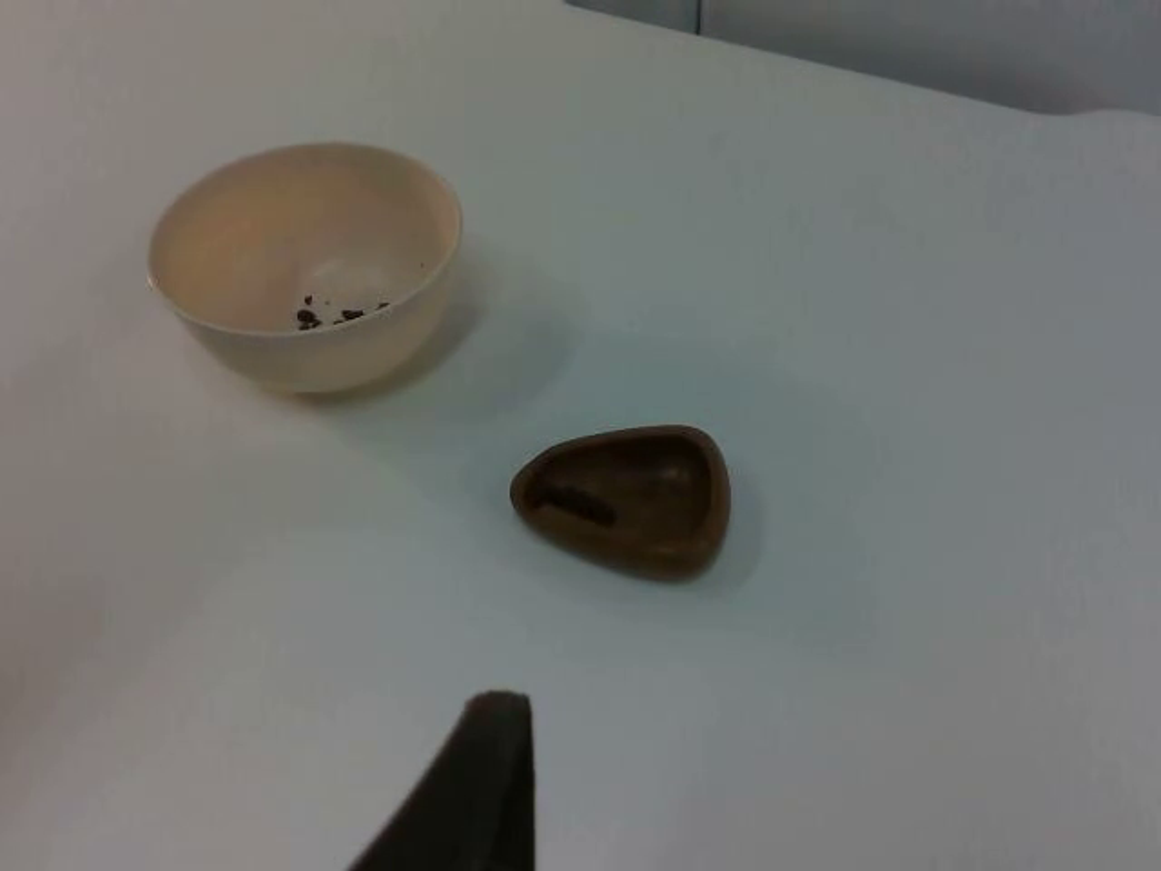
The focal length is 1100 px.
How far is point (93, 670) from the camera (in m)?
0.45
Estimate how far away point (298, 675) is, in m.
0.45
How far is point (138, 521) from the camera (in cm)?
50.1
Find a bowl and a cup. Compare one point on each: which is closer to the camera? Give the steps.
Bowl: at (300, 225), depth: about 58.2 cm
Cup: at (653, 492), depth: about 49.3 cm
Depths: 49.3 < 58.2
Closer to the camera: cup
